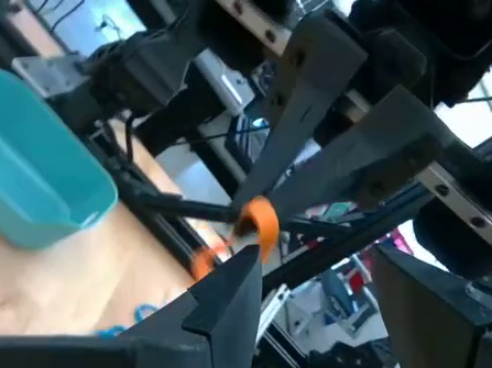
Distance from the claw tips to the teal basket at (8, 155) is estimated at 0.37m.
